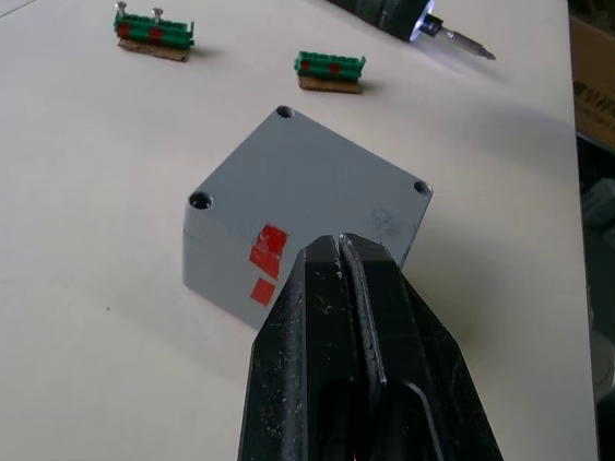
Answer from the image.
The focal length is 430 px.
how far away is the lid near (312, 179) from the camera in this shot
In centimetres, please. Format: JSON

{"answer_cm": 17.2}

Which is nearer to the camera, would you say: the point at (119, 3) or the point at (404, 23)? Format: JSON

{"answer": "point at (119, 3)"}

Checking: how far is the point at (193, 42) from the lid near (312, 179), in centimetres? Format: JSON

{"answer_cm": 17.8}

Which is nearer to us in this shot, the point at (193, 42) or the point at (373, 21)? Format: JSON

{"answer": "point at (193, 42)"}

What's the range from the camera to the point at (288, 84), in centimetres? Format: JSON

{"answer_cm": 29.5}

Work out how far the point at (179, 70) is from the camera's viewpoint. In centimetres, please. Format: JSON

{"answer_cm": 27.6}

